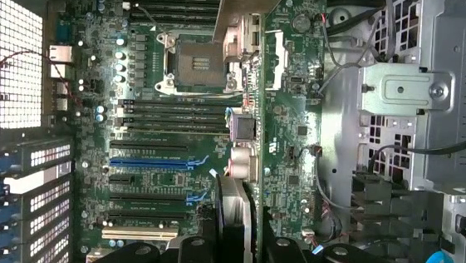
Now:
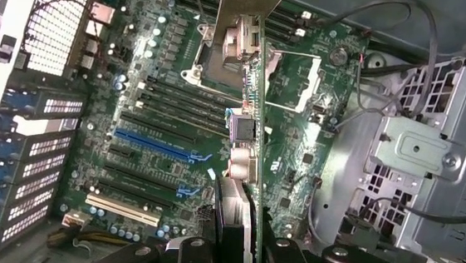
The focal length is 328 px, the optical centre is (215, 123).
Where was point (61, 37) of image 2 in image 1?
[28, 89]
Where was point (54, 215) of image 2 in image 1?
[77, 259]
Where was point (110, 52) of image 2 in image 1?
[81, 88]
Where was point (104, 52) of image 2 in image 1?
[75, 90]
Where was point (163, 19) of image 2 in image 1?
[121, 41]
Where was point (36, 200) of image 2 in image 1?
[54, 250]
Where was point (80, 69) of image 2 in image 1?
[58, 113]
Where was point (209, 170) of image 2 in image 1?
[211, 170]
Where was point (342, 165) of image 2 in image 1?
[338, 126]
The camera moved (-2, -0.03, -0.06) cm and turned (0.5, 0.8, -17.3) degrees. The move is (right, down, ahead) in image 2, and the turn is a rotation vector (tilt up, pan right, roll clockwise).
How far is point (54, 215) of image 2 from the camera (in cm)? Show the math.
In image 1: (77, 259)
Lens distortion: small
Without the rotation = (77, 259) rotated by (-0.5, -0.8, 17.3) degrees = (36, 215)
Parallax in x = 36 - 54 = -18 px
Pixels from centre = 36 - 215 = -179 px
Depth = (focal length * move right - pixels from centre * move ahead) / parallax = (328 * (-2) - (-179) * (-0.06)) / (-18) = (-656 - 10.74) / (-18) = -666.74 / (-18) = 37.0 cm
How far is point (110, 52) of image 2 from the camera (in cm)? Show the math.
In image 1: (81, 88)
Lens distortion: small
Without the rotation = (81, 88) rotated by (-0.5, -0.8, 17.3) degrees = (92, 52)
Parallax in x = 92 - 110 = -18 px
Pixels from centre = 92 - 215 = -123 px
Depth = (focal length * move right - pixels from centre * move ahead) / parallax = (328 * (-2) - (-123) * (-0.06)) / (-18) = (-656 - 7.38) / (-18) = -663.38 / (-18) = 36.9 cm
